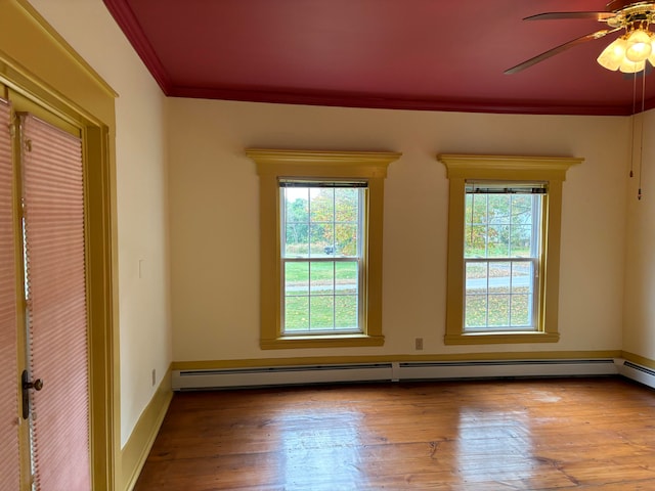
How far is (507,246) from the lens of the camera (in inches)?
143

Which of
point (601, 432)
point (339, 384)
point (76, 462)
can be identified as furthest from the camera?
point (339, 384)

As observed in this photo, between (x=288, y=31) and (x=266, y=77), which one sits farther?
(x=266, y=77)

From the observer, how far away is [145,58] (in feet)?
7.95

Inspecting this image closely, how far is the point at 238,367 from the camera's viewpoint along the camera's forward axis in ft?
11.0

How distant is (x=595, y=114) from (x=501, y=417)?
3006 mm

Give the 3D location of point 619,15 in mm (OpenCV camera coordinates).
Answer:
(1356, -1067, 1686)

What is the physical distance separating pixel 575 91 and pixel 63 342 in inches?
160

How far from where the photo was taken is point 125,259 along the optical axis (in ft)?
6.86

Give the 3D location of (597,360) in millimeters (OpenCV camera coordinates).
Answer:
(2752, 1175, 3705)

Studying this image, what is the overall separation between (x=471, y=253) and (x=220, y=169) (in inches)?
99.4

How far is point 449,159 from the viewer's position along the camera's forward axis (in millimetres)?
3410

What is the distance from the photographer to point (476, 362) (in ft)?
11.8

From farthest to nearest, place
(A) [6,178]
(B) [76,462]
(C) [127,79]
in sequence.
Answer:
(C) [127,79] > (B) [76,462] > (A) [6,178]

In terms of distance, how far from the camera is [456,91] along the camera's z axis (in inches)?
124

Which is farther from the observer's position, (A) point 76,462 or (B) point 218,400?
(B) point 218,400

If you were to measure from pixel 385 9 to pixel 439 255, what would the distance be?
2212 mm

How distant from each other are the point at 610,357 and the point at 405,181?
9.17 ft

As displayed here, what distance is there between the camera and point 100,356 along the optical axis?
181 cm

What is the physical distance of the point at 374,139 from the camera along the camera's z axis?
11.1 ft

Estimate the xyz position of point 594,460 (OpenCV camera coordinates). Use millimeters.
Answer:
(1730, 1398, 2355)

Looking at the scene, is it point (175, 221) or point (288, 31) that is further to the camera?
point (175, 221)

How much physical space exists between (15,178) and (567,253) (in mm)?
4208
